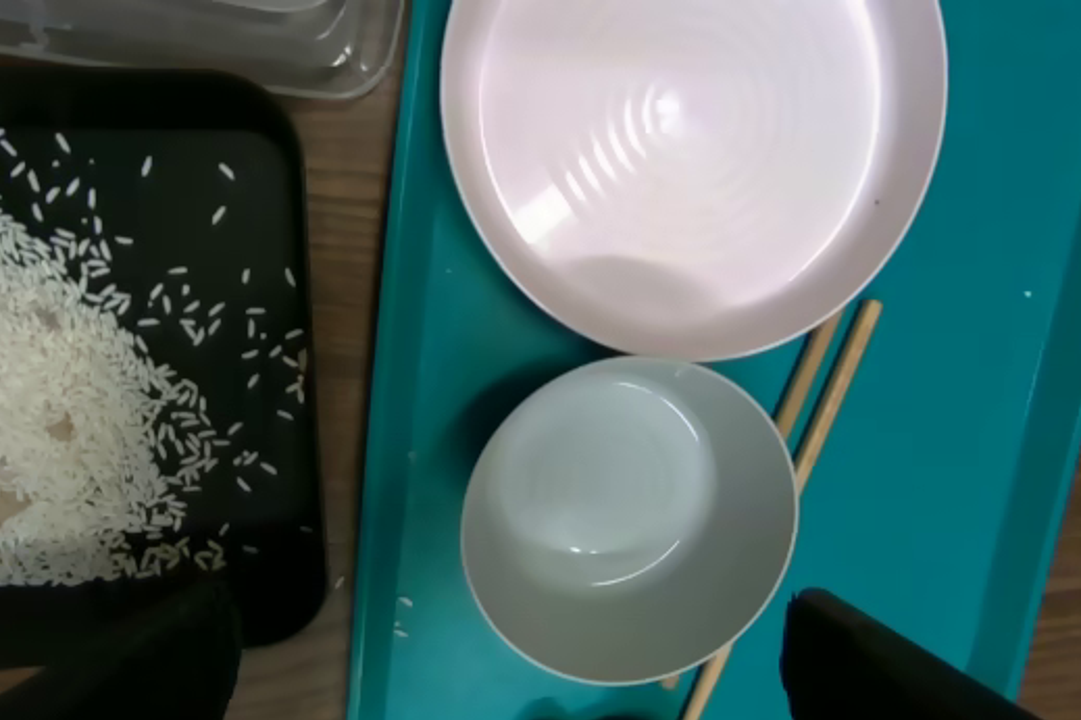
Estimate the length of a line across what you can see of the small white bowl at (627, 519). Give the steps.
True size ~ 11.9 cm
Edge pixels: (610, 683), (648, 358)
Size in the image = sqrt((648 - 610)**2 + (683 - 358)**2) = 327 px
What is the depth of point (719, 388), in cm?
23.9
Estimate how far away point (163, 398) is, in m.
0.248
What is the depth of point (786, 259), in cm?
26.6
